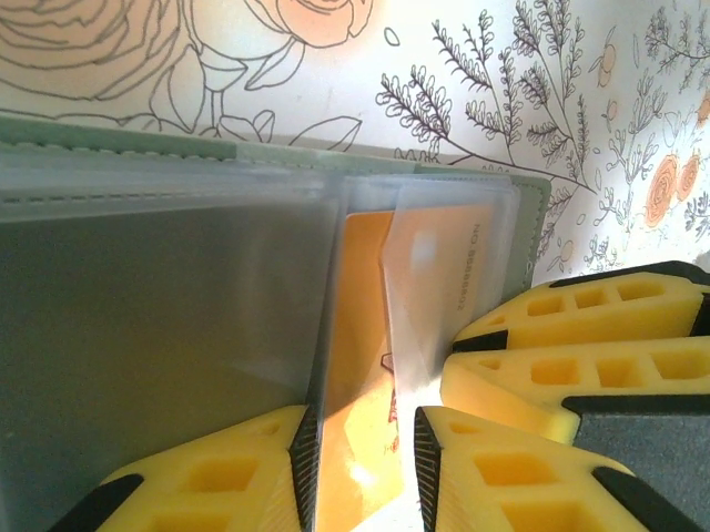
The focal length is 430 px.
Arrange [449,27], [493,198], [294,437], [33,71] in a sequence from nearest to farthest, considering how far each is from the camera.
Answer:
1. [33,71]
2. [294,437]
3. [449,27]
4. [493,198]

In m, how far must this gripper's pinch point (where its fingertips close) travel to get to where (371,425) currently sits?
0.017

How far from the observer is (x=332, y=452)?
0.336 feet

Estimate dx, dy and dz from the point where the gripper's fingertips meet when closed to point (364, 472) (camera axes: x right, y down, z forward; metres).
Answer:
(0.000, 0.020, 0.020)

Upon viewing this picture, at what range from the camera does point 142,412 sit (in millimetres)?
70

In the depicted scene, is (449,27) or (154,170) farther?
(449,27)

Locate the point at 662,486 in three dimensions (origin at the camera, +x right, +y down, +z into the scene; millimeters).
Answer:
(56, 41, 79)

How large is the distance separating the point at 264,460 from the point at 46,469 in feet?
0.103

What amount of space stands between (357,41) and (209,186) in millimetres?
42

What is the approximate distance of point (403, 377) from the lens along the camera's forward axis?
0.113 meters

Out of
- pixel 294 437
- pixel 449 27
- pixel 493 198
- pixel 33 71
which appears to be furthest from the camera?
pixel 493 198

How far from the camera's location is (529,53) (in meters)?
0.120

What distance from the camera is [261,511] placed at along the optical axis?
5.5cm

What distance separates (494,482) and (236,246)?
59 millimetres

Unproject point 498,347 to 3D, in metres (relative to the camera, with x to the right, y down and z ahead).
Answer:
(0.039, 0.022, 0.120)

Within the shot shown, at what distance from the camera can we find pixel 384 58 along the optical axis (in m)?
0.089

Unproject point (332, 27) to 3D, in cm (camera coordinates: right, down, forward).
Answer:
(-0.5, -4.5, 8.0)

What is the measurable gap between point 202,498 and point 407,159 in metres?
0.078

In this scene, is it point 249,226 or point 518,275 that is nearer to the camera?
point 249,226

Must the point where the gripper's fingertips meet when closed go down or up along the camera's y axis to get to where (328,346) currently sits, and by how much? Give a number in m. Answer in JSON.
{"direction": "up", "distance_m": 0.017}

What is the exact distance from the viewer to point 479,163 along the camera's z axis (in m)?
0.119

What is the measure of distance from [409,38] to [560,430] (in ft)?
0.280

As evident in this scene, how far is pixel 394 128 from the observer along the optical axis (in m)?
0.096

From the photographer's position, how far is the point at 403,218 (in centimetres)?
9.8

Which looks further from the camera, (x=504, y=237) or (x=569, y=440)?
(x=504, y=237)

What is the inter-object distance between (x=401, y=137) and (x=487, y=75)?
3.4cm

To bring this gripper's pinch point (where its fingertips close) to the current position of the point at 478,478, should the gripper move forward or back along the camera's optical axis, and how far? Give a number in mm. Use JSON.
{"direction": "back", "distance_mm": 32}
